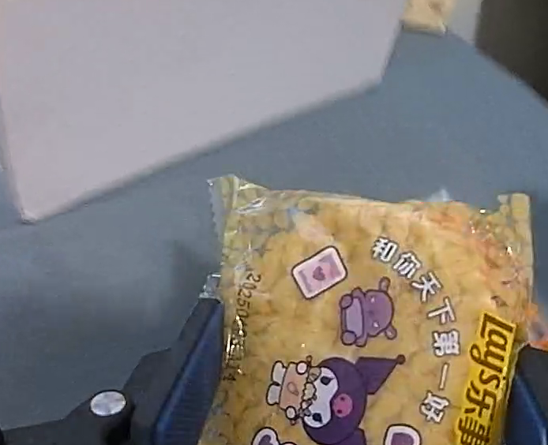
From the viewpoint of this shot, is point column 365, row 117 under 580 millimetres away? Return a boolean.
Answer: true
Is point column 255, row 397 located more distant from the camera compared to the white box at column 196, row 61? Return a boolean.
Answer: false
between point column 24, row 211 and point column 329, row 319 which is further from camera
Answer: point column 24, row 211
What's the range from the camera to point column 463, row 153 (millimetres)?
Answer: 332
